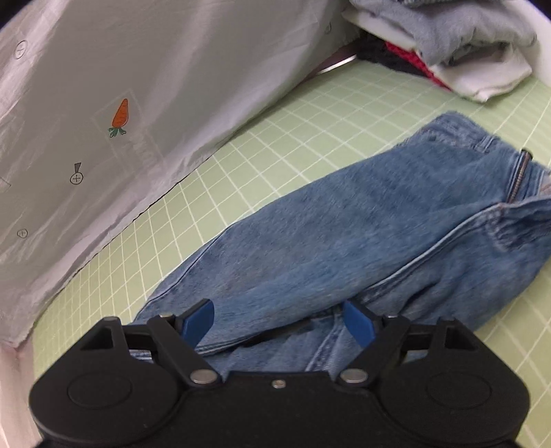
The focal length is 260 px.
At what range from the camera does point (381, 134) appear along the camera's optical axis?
1.017ft

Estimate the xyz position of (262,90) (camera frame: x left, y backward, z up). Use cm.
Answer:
(3.3, -39.6, 26.0)

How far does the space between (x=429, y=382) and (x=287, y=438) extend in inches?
1.45

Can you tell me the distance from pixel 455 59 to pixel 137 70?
0.49 metres

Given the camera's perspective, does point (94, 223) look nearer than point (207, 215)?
No

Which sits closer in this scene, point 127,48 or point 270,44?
point 127,48

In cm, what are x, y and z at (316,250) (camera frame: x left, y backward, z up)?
(-3.3, -24.1, -1.0)

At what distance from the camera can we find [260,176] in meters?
0.35

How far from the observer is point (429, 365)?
5.4 cm

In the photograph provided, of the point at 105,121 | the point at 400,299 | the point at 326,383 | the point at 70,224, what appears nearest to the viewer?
the point at 326,383

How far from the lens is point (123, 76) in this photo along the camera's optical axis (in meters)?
0.28

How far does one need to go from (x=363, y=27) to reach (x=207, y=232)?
0.48m

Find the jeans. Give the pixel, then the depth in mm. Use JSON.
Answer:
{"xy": [362, 220], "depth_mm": 232}

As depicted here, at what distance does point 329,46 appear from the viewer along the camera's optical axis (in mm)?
410

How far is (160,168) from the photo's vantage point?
0.42 m

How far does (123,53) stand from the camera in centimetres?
24.6

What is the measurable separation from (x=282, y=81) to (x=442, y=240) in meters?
0.39

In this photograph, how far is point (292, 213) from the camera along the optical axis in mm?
270
